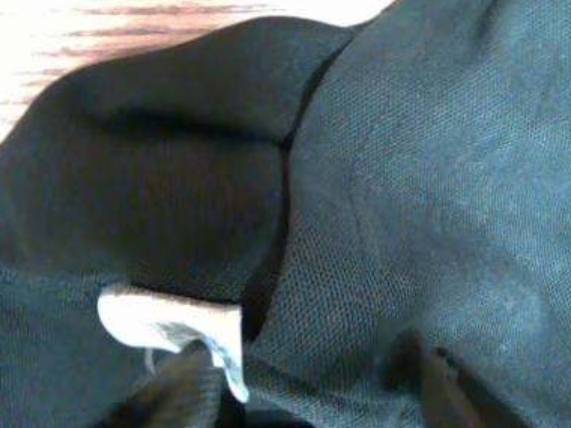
left or right from the gripper to the black garment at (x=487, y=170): Right
forward end effector travel left to the black garment: 47 mm
Wrist-cam up/down from the tool axis toward the black garment: Up
